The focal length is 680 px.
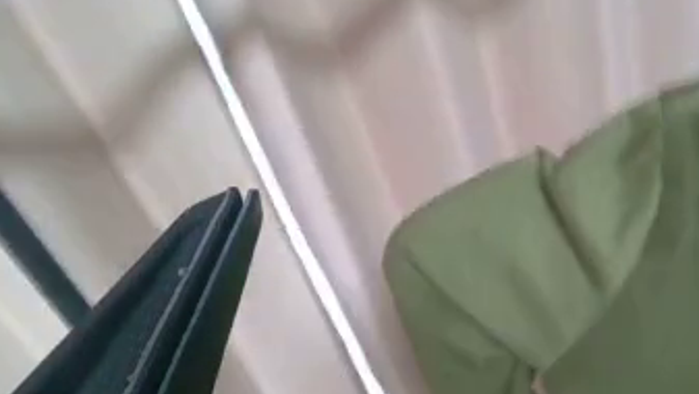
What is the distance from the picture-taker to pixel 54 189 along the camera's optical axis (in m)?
0.62

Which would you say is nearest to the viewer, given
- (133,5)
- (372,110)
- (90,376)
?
(90,376)

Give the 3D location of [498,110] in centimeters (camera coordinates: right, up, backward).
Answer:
(16.4, 9.4, -72.2)

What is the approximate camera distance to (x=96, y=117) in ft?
2.07

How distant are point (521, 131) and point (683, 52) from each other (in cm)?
21.5

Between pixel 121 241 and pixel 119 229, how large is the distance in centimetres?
1.3

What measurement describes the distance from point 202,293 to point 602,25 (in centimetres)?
64.9

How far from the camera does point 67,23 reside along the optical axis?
0.58m

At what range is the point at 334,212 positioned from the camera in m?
0.65

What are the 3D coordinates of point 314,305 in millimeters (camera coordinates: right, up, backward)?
(-35, -117, -733)

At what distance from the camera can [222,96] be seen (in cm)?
58.9

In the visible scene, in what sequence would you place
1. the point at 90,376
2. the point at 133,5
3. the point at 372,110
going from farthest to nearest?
1. the point at 372,110
2. the point at 133,5
3. the point at 90,376

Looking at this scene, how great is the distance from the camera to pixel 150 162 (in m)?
0.65

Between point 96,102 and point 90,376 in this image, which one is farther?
point 96,102

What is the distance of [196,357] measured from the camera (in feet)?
0.41

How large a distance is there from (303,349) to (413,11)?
40.1 centimetres

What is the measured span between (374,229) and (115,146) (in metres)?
0.26

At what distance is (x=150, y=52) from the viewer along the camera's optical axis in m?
0.58

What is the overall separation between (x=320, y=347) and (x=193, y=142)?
28.9 cm

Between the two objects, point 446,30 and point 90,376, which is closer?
point 90,376

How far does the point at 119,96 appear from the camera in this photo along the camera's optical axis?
611 mm

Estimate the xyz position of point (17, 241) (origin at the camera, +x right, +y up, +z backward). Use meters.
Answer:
(-0.194, -0.027, -0.428)

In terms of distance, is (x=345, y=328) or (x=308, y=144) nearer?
(x=308, y=144)
